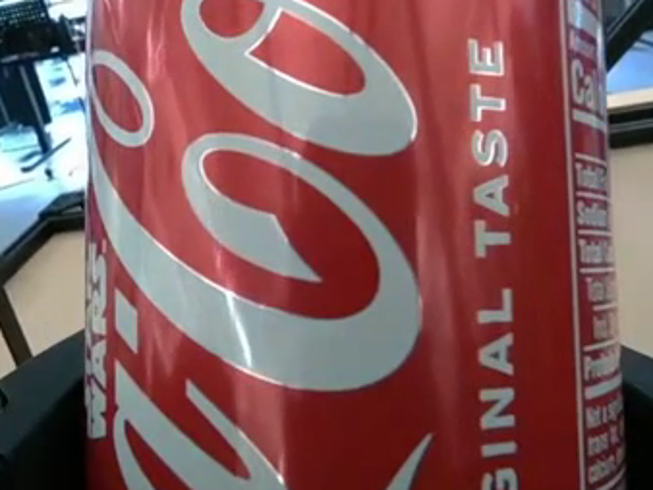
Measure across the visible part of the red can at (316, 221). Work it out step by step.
True span ≈ 6.0 cm
Edges: (87, 221), (609, 221)
Apparent span = 609 - 87 = 522 px
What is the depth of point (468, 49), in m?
0.064
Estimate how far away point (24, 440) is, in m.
0.063
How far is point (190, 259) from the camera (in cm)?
6.3
